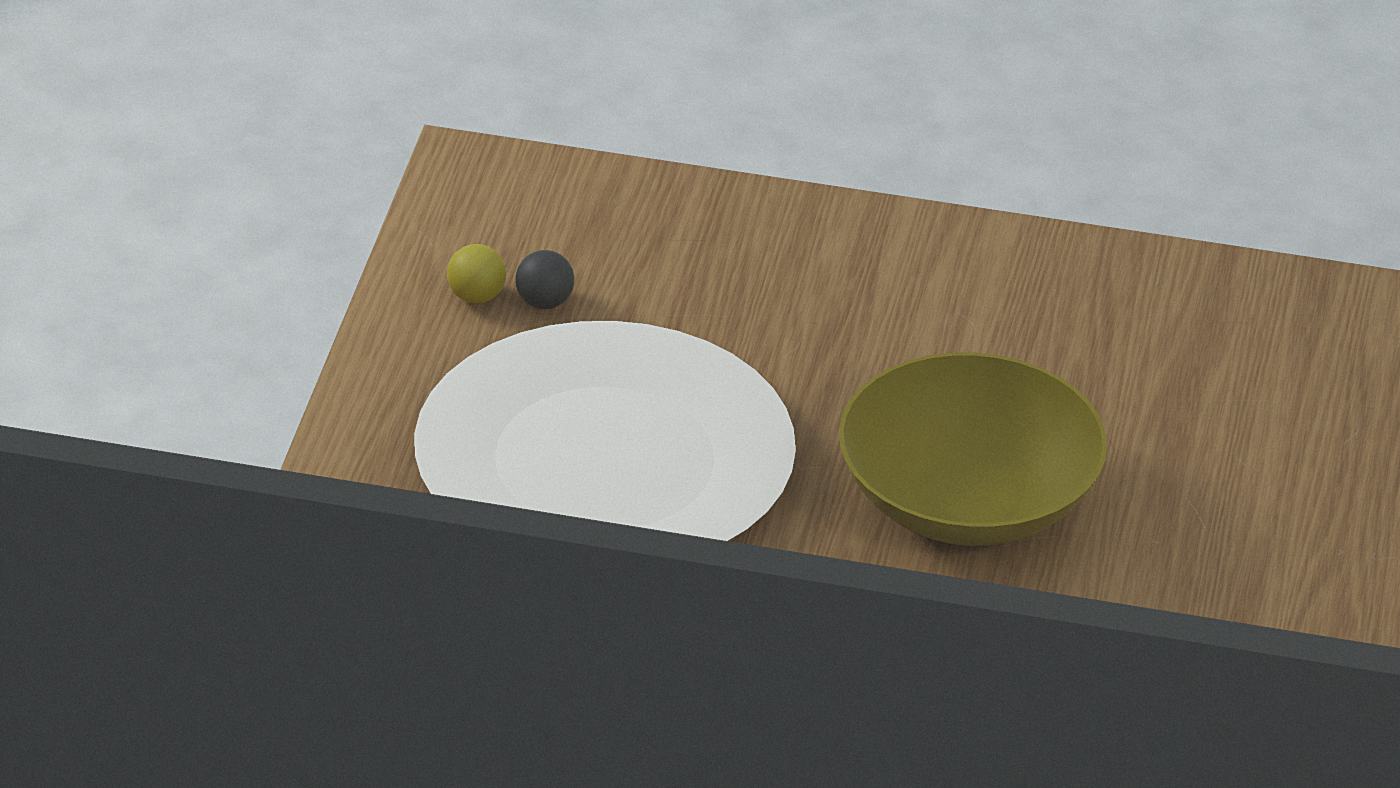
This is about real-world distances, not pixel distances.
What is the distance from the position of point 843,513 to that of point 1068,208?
1318mm

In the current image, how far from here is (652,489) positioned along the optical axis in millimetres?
3545

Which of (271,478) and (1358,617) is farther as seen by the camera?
(1358,617)

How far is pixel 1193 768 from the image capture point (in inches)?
111.51

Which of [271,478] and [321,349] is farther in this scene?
[321,349]

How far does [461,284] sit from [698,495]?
0.809ft

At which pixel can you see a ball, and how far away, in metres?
(476,273), 3.665 metres

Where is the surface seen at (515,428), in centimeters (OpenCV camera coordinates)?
(-12.1, 2.3, 358.8)

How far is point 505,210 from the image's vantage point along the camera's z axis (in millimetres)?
3771

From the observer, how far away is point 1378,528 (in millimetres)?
3539

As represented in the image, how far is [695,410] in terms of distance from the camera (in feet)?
11.824

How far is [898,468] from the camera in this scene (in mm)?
3561

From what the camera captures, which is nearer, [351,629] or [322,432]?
[351,629]

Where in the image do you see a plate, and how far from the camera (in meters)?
[610,429], 3.589 meters

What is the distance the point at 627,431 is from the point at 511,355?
0.100 meters

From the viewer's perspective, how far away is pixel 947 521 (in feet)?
11.333

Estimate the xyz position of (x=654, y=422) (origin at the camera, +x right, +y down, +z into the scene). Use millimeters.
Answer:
(-30, 19, 3596)

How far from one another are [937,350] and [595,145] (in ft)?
4.069

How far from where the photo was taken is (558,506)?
3529 mm
